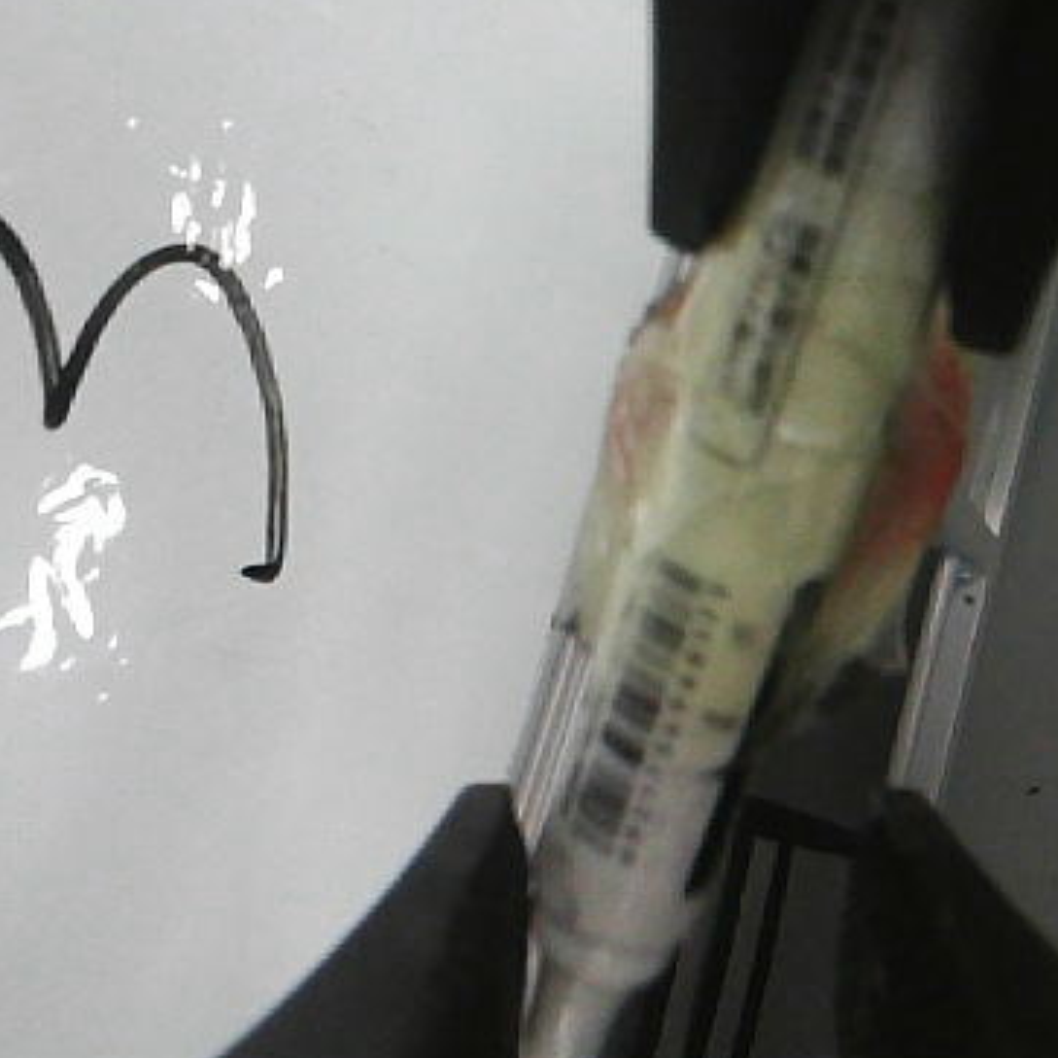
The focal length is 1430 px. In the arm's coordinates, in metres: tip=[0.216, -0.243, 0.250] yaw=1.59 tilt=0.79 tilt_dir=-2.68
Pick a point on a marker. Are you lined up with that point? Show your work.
Marker: at (773, 365)
Where the gripper would land, going straight down: (690, 892)
Offset right in the picture ≈ 0.016 m
Offset up in the picture ≈ 0.032 m
Picture right, in the arm's axes = (cos(yaw), sin(yaw)) = (cos(1.59), sin(1.59)) = (-0.019, 1.000)
Picture up, in the arm's axes = (-sin(yaw), cos(yaw)) = (-1.000, -0.019)
Move = offset right · picture right + offset up · picture up = 0.016 · (-0.019, 1.000) + 0.032 · (-1.000, -0.019) = (-0.032, 0.015) m
New position = tip + move = (0.216, -0.243) + (-0.032, 0.015) = (0.184, -0.228) m
Distance to move = √((-0.032)² + 0.015²) = 0.035 m
Lined up (within 0.02 m)? 0.035 ≥ 0.02, so no
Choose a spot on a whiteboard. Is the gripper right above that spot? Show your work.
Whiteboard: at (94, 782)
Where the gripper would land, going straight down: (690, 892)
Offset right in the picture ≈ -0.139 m
Offset up in the picture ≈ 0.024 m
Picture right, in the arm's axes = (cos(yaw), sin(yaw)) = (cos(1.59), sin(1.59)) = (-0.019, 1.000)
Picture up, in the arm's axes = (-sin(yaw), cos(yaw)) = (-1.000, -0.019)
Move = offset right · picture right + offset up · picture up = -0.139 · (-0.019, 1.000) + 0.024 · (-1.000, -0.019) = (-0.021, -0.139) m
New position = tip + move = (0.216, -0.243) + (-0.021, -0.139) = (0.195, -0.382) m
Distance to move = √((-0.021)² + (-0.139)²) = 0.141 m
Lined up (within 0.02 m)? 0.141 ≥ 0.02, so no
